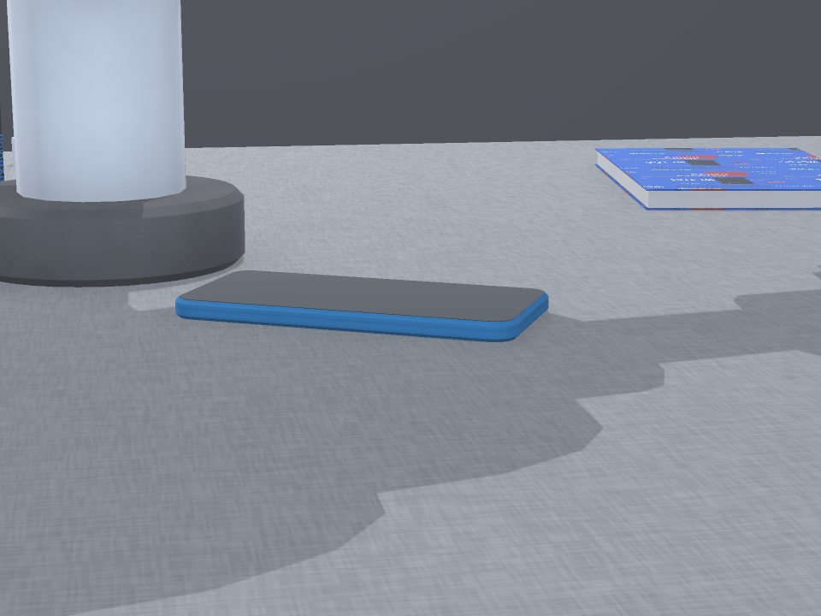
| deeper object, the phone at pixel column 366, row 305 vs point column 705, row 218 | Point column 705, row 218 |
| point column 61, row 165 camera range | 28.0 inches |
| point column 536, row 298 z distance from camera | 25.0 inches |
| camera distance point column 121, row 160 minus point column 440, row 531 | 12.5 inches |
| viewer distance to point column 189, row 169 | 43.6 inches |
